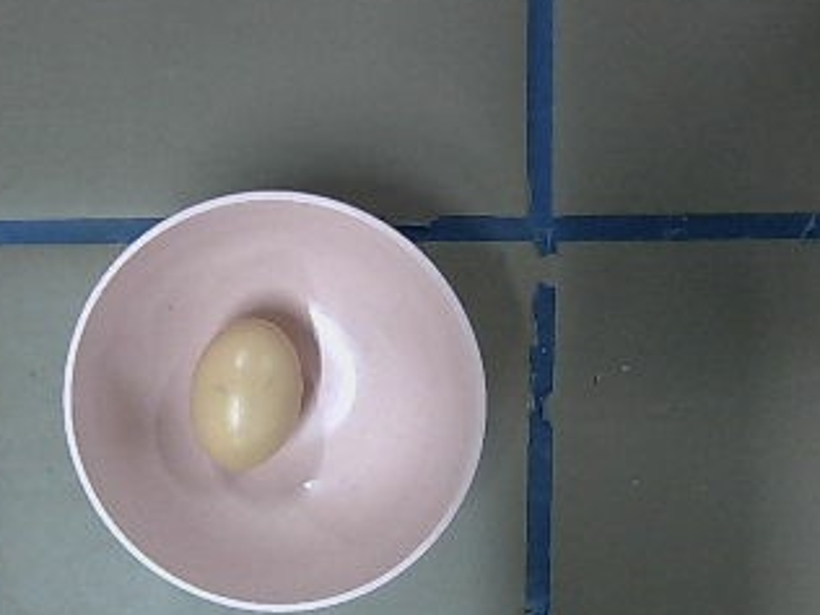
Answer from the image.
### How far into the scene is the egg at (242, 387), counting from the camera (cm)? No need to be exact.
44 centimetres

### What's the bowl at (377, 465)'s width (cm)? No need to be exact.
15 centimetres

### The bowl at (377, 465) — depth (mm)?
470 millimetres

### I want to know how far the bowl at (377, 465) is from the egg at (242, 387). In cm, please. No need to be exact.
6 centimetres

